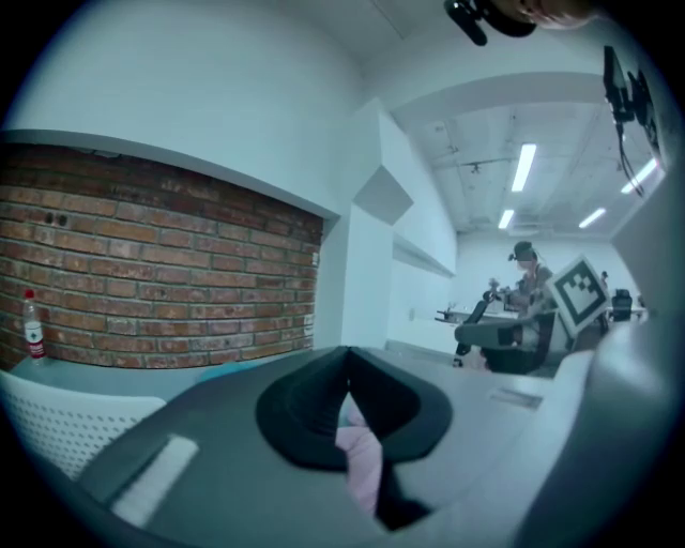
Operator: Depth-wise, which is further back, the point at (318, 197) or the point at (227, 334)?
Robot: The point at (318, 197) is farther.
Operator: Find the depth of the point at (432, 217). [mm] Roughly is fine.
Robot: Approximately 2075 millimetres.
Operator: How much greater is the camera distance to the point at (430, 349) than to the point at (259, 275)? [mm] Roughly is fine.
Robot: Roughly 178 millimetres.
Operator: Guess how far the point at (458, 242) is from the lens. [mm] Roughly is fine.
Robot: Approximately 4338 millimetres.
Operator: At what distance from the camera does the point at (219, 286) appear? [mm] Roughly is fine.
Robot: Its depth is about 494 millimetres.
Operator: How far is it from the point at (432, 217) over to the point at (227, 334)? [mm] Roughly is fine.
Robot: Approximately 2506 millimetres.
